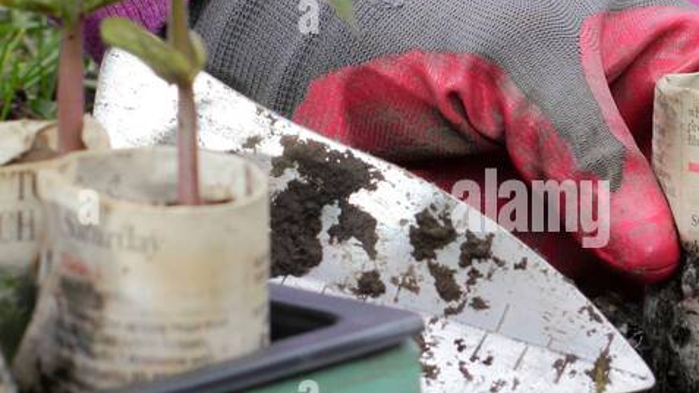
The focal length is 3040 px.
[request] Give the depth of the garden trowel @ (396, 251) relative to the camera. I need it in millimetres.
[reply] About 776 millimetres.
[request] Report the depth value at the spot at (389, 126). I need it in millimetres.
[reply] About 843 millimetres.
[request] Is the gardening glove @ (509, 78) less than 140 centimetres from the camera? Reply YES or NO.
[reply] YES.
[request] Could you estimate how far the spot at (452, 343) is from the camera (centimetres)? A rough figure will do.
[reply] About 76 centimetres.
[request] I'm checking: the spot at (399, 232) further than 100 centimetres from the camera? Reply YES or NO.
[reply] NO.
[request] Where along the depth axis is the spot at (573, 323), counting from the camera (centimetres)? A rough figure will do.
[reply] About 76 centimetres.
